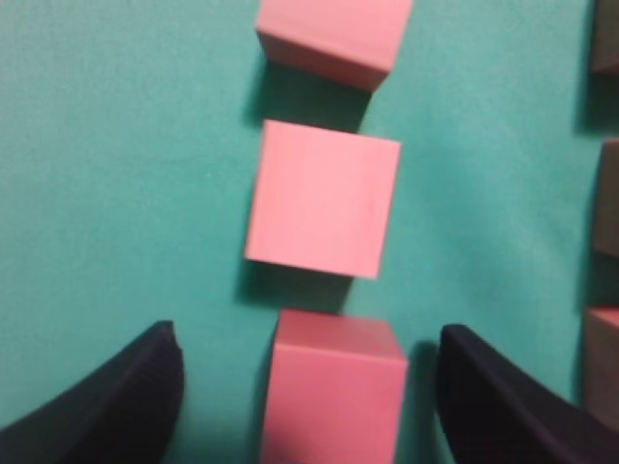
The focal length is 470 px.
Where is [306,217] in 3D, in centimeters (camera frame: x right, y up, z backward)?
(-0.1, -0.1, -10.4)

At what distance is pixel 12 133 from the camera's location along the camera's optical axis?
129 mm

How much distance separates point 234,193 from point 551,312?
0.095m

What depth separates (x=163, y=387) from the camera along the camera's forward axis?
0.104m

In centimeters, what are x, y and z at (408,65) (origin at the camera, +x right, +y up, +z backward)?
(2.6, 4.0, -12.8)

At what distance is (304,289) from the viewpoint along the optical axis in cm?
13.4

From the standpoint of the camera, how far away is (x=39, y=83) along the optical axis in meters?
0.128

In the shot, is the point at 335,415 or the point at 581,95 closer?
the point at 335,415

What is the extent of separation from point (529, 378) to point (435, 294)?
1.79 inches

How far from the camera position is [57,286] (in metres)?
0.133

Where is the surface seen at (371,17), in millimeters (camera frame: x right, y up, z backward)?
(13, 42, -101)

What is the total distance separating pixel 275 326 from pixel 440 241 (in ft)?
0.172

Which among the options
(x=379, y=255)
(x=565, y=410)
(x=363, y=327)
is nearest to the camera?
(x=565, y=410)

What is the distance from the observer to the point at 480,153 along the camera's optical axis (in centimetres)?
13.0

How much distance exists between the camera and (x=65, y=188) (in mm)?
130

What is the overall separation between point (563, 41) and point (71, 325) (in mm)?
155

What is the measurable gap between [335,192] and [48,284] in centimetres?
8.7

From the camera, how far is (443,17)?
12.7 centimetres

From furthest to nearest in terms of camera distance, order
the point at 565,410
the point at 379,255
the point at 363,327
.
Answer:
the point at 363,327
the point at 379,255
the point at 565,410

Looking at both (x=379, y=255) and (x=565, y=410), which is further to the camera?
(x=379, y=255)

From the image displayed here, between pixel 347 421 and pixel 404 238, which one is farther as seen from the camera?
pixel 404 238

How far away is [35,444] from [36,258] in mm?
77

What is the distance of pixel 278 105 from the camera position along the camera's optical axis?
0.422 feet
